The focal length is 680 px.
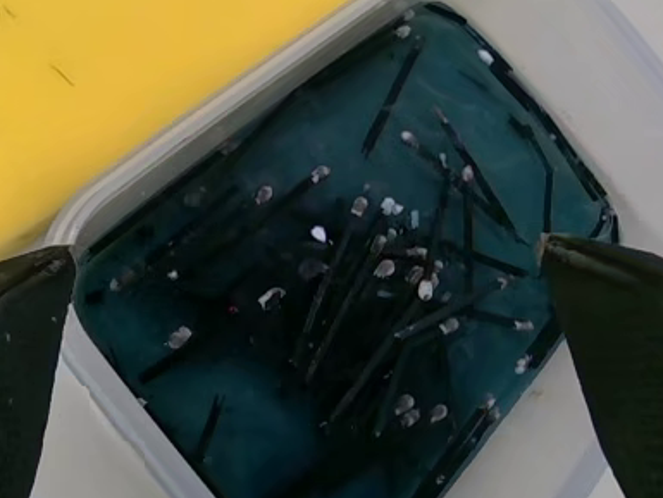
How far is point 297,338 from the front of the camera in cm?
19.2

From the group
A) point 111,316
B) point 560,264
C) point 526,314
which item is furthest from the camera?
point 526,314

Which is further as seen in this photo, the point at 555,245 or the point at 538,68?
the point at 538,68

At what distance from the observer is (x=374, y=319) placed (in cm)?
20.4

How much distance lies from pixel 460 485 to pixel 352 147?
107 mm

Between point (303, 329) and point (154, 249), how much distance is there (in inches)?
1.87

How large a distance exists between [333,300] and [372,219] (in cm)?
2.9

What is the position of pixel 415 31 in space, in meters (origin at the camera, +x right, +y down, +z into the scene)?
(0.030, -0.076, 0.236)

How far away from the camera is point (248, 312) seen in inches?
7.43

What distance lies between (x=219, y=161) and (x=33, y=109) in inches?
2.14

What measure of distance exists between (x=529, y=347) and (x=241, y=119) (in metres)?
0.12

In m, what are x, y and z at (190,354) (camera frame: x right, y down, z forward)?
(-0.038, 0.028, 0.182)

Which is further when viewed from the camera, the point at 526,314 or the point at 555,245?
the point at 526,314

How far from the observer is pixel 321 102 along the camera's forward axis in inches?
8.44

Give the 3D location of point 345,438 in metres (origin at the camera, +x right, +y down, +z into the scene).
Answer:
(0.003, 0.052, 0.194)

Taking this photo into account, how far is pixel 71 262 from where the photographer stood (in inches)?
3.93

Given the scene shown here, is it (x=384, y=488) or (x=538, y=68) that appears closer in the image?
(x=384, y=488)

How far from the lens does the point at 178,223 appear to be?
0.614 feet

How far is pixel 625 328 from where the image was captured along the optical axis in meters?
0.09

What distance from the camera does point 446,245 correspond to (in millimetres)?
220

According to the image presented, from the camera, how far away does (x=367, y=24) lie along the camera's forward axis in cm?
22.7

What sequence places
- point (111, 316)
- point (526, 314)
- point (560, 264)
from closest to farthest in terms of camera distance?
1. point (560, 264)
2. point (111, 316)
3. point (526, 314)

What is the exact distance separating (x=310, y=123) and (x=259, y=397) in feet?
0.28
